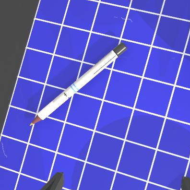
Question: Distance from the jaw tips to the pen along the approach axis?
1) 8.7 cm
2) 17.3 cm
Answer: 1

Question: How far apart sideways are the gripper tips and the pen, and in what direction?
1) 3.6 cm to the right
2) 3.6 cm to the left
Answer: 2

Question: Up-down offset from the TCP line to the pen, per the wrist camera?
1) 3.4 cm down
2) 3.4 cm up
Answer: 2

